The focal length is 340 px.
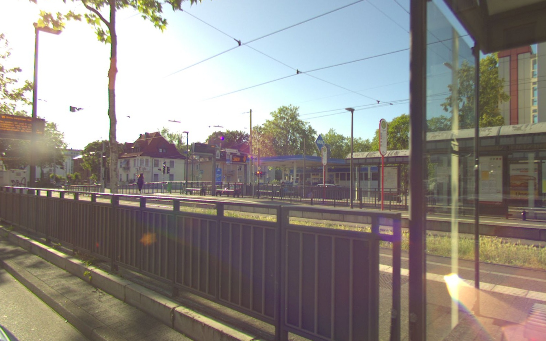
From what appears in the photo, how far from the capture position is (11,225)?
8.20m

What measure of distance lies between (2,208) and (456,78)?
10595 mm

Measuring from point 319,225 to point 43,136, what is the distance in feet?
36.5

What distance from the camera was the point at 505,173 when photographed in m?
11.8

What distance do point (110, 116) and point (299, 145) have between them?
218 ft

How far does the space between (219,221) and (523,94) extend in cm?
4398

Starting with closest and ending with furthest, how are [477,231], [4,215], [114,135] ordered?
[114,135], [4,215], [477,231]

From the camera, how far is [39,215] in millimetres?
6567

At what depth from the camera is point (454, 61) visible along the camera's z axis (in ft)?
7.79

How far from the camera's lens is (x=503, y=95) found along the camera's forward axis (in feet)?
124

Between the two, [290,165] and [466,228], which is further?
[290,165]

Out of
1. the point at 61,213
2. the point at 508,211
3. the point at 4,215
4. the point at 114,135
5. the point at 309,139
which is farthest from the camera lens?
the point at 309,139

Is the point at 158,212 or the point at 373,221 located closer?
the point at 373,221

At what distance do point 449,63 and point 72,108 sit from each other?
70.3ft

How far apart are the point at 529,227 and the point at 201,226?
966 centimetres

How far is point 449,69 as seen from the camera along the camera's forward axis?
7.59 feet

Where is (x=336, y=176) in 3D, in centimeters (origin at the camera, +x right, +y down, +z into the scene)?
(1164, 103, 6211)

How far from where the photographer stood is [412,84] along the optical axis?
188 cm

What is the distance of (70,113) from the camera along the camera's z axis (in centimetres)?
2037

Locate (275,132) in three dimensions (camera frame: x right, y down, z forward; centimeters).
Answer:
(66, -746, 6828)

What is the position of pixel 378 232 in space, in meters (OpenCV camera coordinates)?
(3.38, 1.91, 10.78)

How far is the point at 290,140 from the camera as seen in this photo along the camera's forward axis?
2745 inches

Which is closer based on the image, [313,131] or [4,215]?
[4,215]
